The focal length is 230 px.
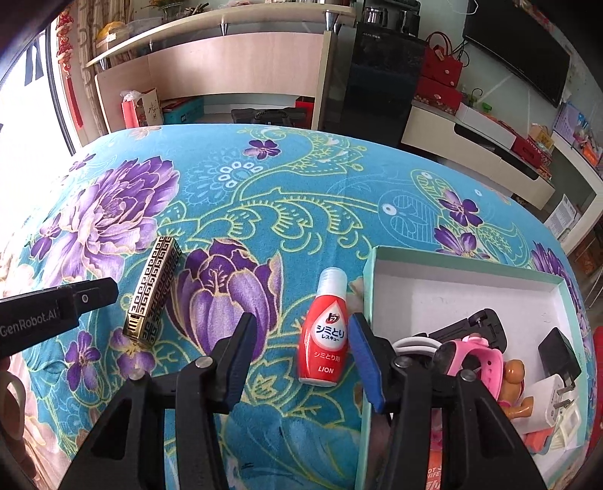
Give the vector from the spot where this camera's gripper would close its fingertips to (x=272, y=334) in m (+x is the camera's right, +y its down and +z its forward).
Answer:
(-0.018, 0.011, 0.010)

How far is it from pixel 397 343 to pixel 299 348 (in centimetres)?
5.4

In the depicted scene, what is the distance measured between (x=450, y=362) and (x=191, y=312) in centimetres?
15.3

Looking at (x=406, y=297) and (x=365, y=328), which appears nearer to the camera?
(x=365, y=328)

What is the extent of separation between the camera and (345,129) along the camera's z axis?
1.033m

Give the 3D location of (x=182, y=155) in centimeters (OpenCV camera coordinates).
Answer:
(-15.0, -13.2, 24.4)

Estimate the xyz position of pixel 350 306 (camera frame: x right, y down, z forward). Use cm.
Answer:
(3.4, 3.2, 15.2)

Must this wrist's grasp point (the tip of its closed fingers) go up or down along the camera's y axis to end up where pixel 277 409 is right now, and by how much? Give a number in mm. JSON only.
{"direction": "down", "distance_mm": 48}

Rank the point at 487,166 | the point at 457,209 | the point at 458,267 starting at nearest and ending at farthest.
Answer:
the point at 458,267 → the point at 457,209 → the point at 487,166

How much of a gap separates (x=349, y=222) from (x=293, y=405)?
0.487ft

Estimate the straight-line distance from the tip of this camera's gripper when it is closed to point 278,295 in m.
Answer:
0.032

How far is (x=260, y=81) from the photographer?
101.6 centimetres

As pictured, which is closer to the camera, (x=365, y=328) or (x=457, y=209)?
(x=365, y=328)

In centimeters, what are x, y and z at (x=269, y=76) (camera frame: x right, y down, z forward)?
(-17.4, -102.2, 98.7)

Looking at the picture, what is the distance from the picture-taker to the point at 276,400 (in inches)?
4.50

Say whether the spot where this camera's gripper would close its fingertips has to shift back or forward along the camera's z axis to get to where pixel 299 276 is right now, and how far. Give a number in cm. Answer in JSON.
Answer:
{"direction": "forward", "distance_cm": 3.5}

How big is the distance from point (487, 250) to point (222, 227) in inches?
10.68

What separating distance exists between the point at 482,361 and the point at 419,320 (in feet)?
0.224

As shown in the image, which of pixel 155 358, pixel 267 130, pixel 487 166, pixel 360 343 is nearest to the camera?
pixel 360 343

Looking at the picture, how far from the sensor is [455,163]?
1.063 metres

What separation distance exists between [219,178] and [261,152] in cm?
6.3

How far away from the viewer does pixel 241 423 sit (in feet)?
0.339

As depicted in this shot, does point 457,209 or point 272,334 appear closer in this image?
point 272,334

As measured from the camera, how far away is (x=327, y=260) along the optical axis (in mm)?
173

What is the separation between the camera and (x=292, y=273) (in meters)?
0.165

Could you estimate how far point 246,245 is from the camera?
174mm

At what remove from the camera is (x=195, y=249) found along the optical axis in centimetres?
16.8
